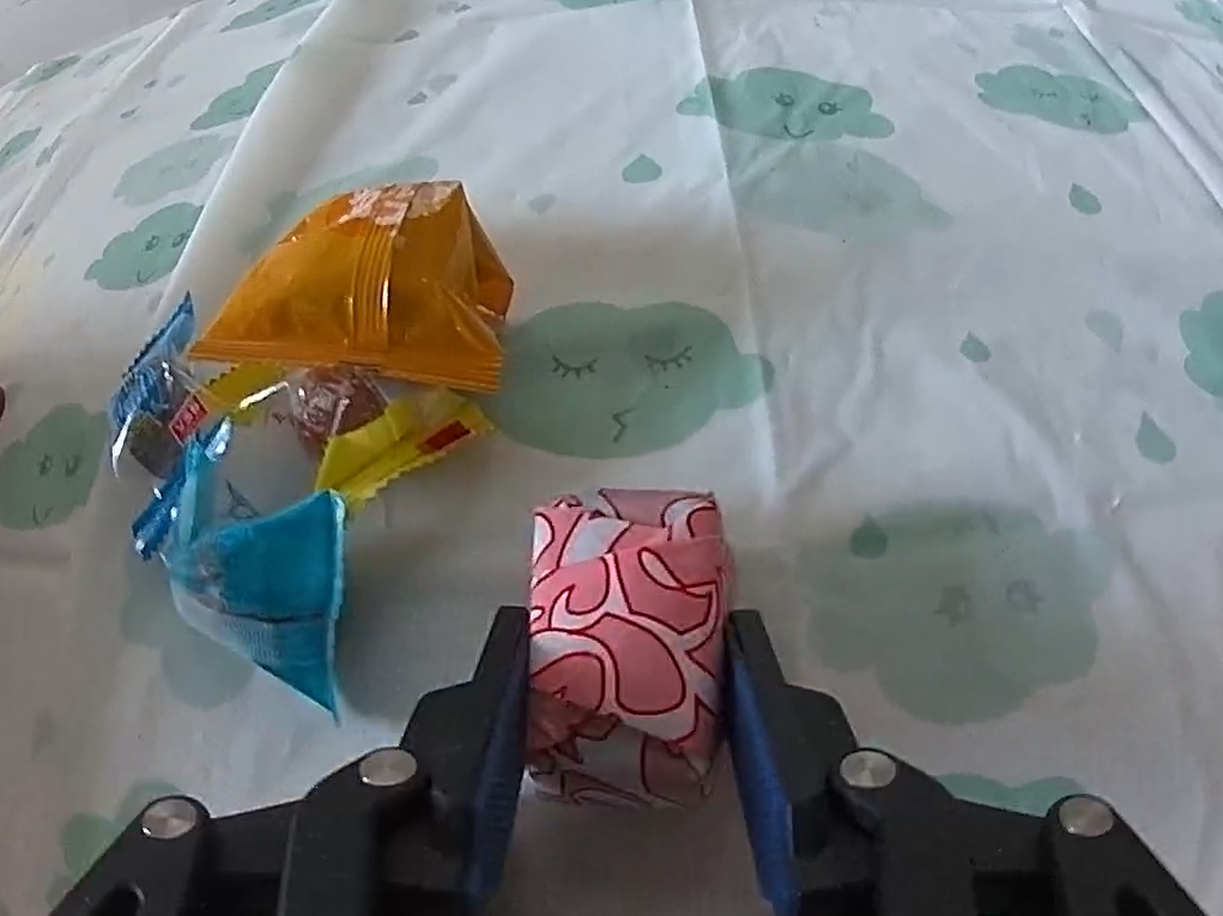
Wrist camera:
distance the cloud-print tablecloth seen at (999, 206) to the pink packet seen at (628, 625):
160 millimetres
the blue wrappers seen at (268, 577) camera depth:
118 millimetres
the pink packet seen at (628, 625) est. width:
28 millimetres
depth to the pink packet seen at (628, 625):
105 millimetres
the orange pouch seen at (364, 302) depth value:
143 millimetres
